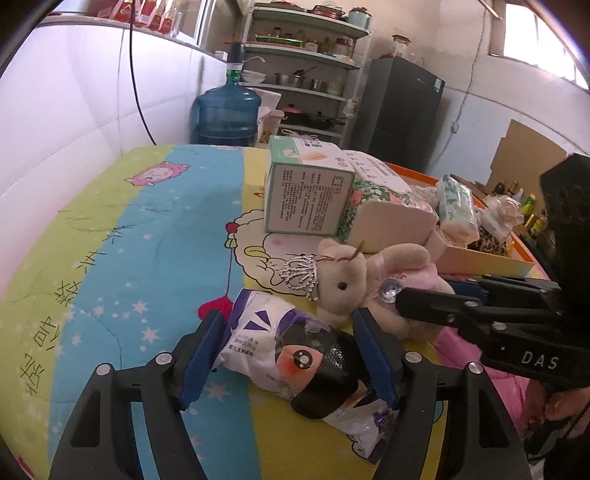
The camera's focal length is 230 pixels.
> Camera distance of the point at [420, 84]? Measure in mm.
1273 mm
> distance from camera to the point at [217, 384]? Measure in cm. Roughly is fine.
10 cm
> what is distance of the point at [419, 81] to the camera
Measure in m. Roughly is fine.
1.26 m
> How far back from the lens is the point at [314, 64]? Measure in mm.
1577 mm
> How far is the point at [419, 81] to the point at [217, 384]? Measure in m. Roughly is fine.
2.19 m
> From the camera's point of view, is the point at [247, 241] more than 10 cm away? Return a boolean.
true
